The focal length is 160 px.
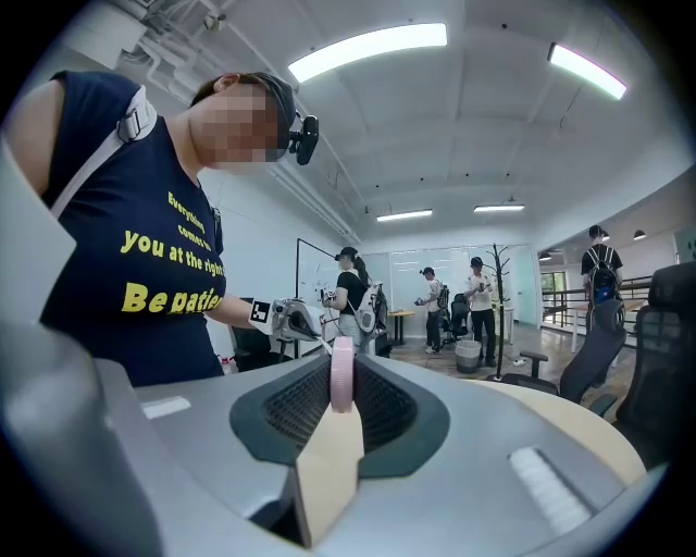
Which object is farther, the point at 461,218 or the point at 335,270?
the point at 461,218

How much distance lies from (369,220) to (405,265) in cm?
177.8

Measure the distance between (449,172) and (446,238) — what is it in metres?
1.790

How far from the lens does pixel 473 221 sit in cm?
380.7

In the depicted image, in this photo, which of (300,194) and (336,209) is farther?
(336,209)

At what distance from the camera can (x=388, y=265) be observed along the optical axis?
4.522m

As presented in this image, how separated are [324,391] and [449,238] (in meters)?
4.972

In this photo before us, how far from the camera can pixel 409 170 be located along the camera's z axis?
9.747 ft

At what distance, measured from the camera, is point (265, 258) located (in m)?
2.243

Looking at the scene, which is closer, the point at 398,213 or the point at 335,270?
the point at 335,270

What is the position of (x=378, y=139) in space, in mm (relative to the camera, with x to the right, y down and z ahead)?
(550, -2324, 2300)

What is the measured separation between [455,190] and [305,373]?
4.767m

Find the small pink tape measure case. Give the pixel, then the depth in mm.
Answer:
(342, 373), 96 mm

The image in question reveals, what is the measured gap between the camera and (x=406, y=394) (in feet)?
0.199

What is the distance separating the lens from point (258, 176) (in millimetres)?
2065

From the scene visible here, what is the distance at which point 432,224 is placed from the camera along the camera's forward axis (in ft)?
13.930

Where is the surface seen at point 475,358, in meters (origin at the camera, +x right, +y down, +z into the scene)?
(1.791, 1.148, 1.788)

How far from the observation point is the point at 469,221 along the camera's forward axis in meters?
3.853
